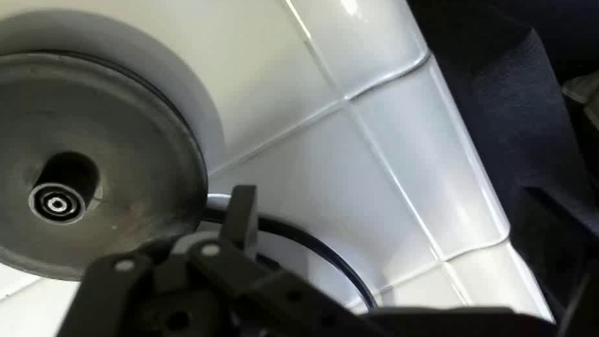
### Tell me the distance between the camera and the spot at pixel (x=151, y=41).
about 0.242 m

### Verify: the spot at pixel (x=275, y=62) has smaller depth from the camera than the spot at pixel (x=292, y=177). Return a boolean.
true

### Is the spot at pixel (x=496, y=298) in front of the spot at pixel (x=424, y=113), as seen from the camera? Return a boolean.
false

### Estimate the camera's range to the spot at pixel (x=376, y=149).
about 0.290 m

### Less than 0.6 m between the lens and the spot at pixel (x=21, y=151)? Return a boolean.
true

